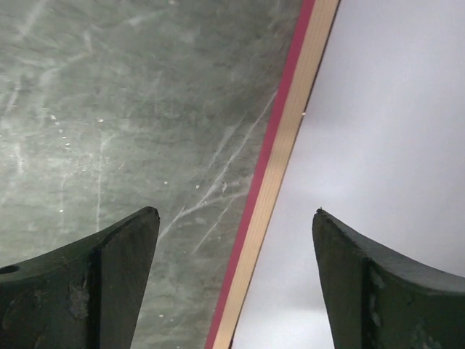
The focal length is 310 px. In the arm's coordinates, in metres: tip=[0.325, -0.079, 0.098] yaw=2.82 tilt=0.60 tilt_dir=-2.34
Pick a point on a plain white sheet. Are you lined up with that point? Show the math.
Plain white sheet: at (423, 156)
Spot straight below the gripper: (205, 160)
Gap right in the picture ~ 0.193 m
Gap up in the picture ~ -0.010 m
Picture right, in the arm's axes = (cos(yaw), sin(yaw)) = (cos(2.82), sin(2.82)) = (-0.949, 0.316)
Picture up, in the arm's axes = (-sin(yaw), cos(yaw)) = (-0.316, -0.949)
Move = gap right * picture right + gap up * picture up = 0.193 * (-0.949, 0.316) + (-0.010) * (-0.316, -0.949) = (-0.180, 0.070) m
Goal = tip + move = (0.325, -0.079) + (-0.180, 0.070) = (0.145, -0.009) m
Distance to move = sqrt((-0.180)**2 + 0.070**2) = 0.193 m
Lined up (within 0.02 m)? 0.193 >= 0.02, so no
